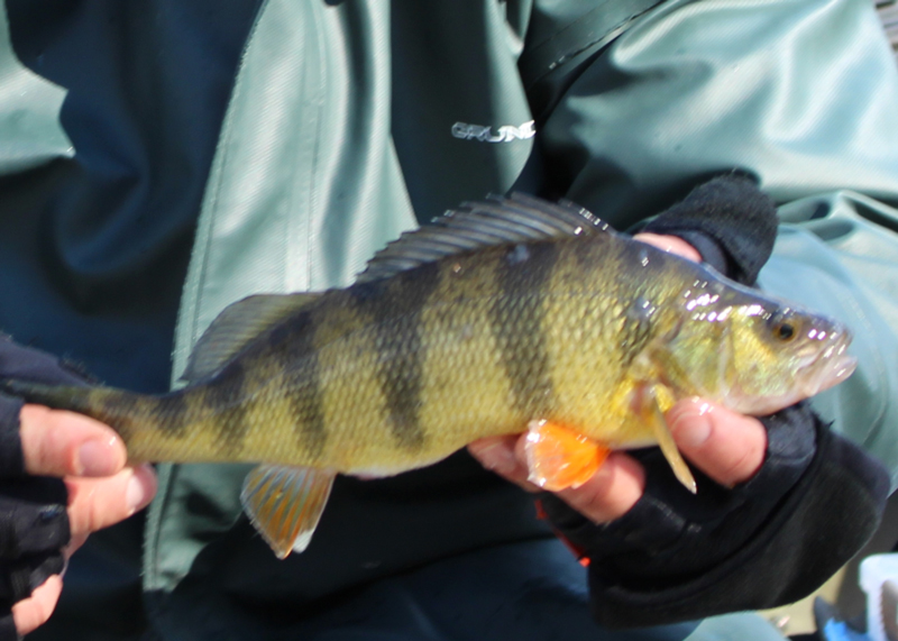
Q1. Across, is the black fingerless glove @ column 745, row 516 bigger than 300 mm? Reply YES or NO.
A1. NO

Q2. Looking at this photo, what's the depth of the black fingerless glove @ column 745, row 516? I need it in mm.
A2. 310 mm

